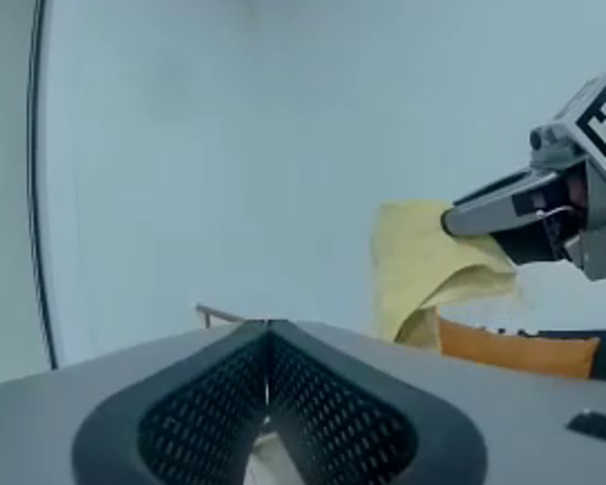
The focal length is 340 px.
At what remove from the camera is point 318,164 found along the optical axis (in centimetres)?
161.6

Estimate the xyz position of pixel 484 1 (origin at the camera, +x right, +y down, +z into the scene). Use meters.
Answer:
(0.740, -0.877, 1.015)

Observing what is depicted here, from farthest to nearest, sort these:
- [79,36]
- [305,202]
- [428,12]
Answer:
[305,202]
[428,12]
[79,36]

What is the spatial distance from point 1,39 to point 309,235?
1.662 m

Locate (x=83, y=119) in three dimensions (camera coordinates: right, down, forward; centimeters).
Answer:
(-80.2, -41.6, 101.6)

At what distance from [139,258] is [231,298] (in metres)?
0.486

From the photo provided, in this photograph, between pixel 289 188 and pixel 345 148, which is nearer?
pixel 345 148

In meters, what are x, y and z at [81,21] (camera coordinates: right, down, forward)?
(-0.860, -0.819, 0.939)

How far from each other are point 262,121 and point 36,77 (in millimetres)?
1099

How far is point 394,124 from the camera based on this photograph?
1359 mm

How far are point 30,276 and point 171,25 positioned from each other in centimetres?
123.1

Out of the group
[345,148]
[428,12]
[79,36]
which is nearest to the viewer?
[79,36]

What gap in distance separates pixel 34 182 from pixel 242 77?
3.627 feet

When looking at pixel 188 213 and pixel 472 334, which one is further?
pixel 188 213

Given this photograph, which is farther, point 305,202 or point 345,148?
point 305,202

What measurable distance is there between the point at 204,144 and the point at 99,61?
57.8cm

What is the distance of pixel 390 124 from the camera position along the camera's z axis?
1.368 metres

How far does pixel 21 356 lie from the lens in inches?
41.10

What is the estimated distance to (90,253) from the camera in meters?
1.085

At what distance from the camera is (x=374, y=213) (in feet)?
4.934

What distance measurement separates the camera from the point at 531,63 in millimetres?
1001

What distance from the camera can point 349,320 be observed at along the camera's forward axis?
1684 millimetres

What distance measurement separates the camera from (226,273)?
1.549 m
